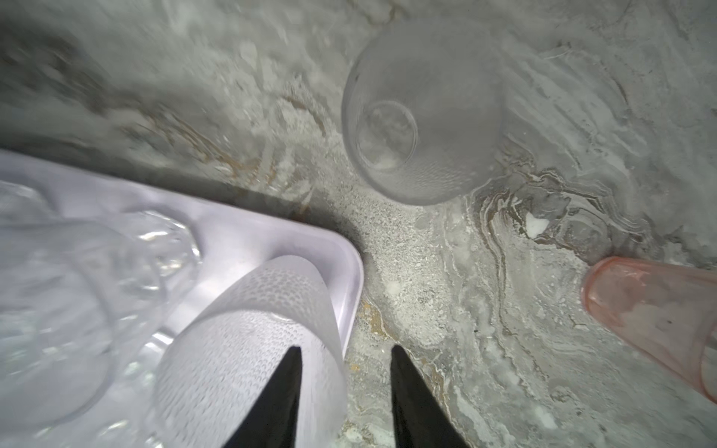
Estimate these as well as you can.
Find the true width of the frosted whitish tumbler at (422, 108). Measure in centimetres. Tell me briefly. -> Something like 12.5 cm.
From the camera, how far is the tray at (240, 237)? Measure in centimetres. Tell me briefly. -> The tray at (240, 237) sits about 18.7 cm away.
